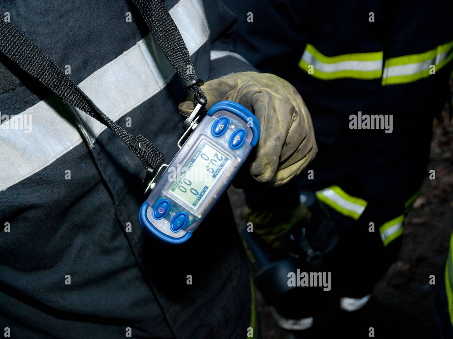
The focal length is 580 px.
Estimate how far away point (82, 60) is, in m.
0.450
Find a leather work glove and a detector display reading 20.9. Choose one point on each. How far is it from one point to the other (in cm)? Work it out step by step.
Leather work glove: pixel (273, 122), depth ≈ 49.2 cm
Detector display reading 20.9: pixel (199, 174), depth ≈ 46.7 cm
Gap across the image ≈ 7.8 cm
Depth gap = 49.2 - 46.7 = 2.5 cm
Total distance = √(gap across the image² + depth gap²) = √(7.8² + 2.5²) = 8.2 cm
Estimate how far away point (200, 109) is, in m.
0.469
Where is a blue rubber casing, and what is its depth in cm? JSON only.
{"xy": [200, 172], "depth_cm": 46.7}
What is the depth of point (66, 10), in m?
0.440
